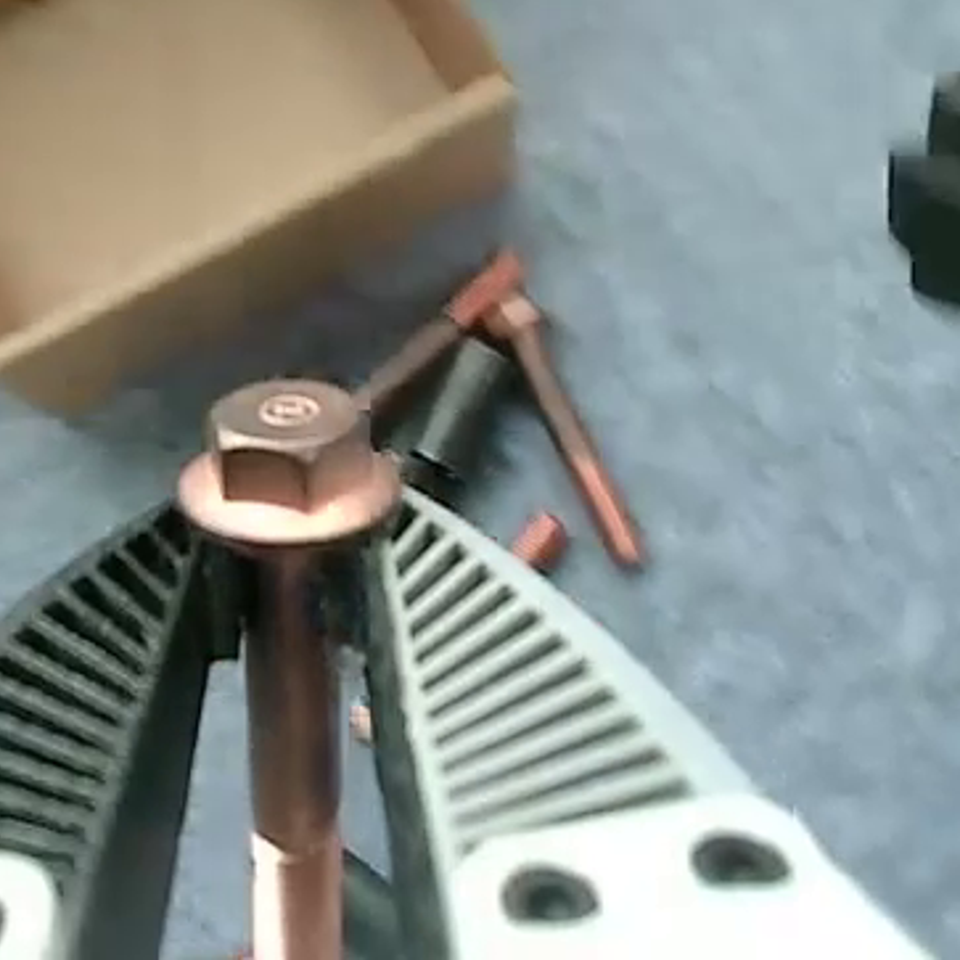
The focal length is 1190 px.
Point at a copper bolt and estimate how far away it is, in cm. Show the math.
Location: (514, 323)
Edge pixels: (503, 302), (641, 555)
Size in the image = √((641 − 503)² + (555 − 302)²) = 288 px
Physical size ≈ 7.4 cm
Distance = focal length × physical size ÷ size in the image = 1190 × 7.4 ÷ 288 = 30.6 cm
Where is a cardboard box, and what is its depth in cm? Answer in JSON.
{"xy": [154, 54], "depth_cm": 37.3}
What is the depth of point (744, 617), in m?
0.30
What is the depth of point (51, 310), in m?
0.35
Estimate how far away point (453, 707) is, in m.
0.09
